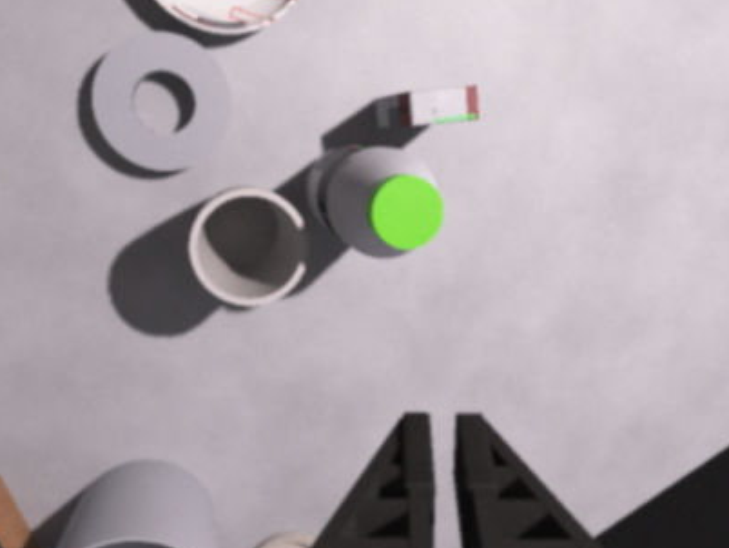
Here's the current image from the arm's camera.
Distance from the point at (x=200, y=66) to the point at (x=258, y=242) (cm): 10
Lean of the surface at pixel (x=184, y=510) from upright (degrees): 3
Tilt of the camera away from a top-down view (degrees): 15
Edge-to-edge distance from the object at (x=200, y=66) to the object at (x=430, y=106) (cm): 8
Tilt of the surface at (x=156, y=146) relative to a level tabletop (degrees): 0
